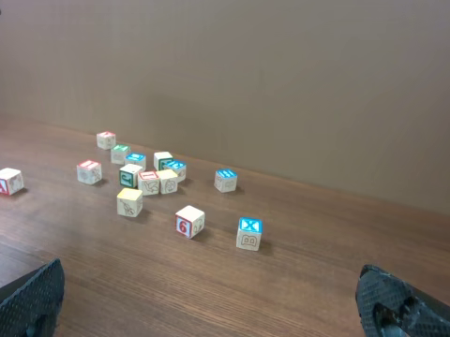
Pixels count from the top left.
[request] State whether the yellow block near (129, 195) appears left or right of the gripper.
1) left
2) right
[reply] 1
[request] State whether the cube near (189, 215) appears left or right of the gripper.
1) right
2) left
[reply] 2
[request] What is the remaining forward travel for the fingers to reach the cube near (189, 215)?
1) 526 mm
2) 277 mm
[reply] 2
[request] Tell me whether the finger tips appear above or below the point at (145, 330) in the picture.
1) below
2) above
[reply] 2
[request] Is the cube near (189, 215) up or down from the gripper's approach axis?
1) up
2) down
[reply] 2
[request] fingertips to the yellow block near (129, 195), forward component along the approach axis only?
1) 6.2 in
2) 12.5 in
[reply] 2
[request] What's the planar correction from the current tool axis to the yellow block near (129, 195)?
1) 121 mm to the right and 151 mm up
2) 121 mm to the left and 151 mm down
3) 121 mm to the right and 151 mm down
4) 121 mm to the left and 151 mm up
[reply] 2
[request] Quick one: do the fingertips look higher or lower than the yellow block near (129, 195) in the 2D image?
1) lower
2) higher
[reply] 1
